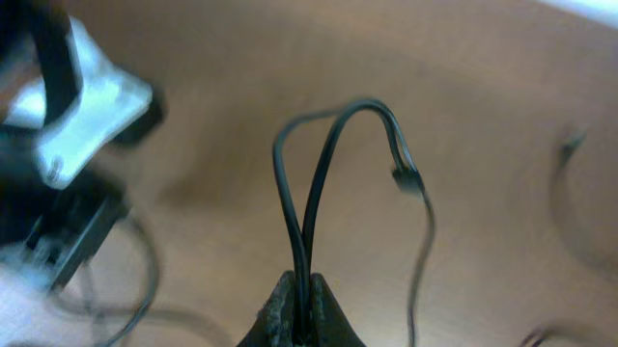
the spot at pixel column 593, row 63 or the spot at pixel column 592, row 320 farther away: spot at pixel column 593, row 63
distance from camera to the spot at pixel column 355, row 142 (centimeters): 33.0
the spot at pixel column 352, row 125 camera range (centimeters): 33.3
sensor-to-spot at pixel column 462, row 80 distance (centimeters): 35.2
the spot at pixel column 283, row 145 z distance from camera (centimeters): 32.4
